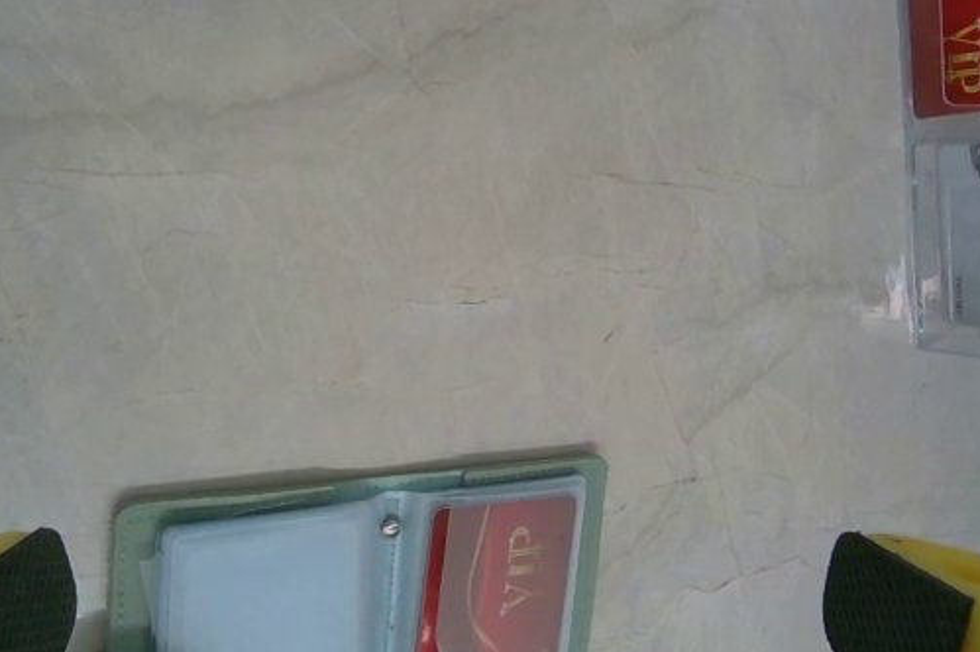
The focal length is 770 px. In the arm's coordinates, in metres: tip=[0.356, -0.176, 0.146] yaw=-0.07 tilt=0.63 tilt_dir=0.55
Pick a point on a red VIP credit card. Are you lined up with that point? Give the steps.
Red VIP credit card: at (499, 564)
Where the gripper would land, going straight down: (197, 375)
Gap right in the image ≈ 0.088 m
Gap up in the image ≈ -0.070 m
Image right, in the arm's axes = (cos(yaw), sin(yaw)) = (cos(-0.07), sin(-0.07)) = (0.998, -0.070)
Image up, in the arm's axes = (-sin(yaw), cos(yaw)) = (0.070, 0.998)
Move = gap right · image right + gap up · image up = 0.088 · (0.998, -0.070) + (-0.070) · (0.070, 0.998) = (0.083, -0.076) m
Goal = tip + move = (0.356, -0.176) + (0.083, -0.076) = (0.439, -0.252) m
Length of the move = √(0.083² + (-0.076)²) = 0.113 m
Lined up (within 0.02 m)? 0.113 ≥ 0.02, so no
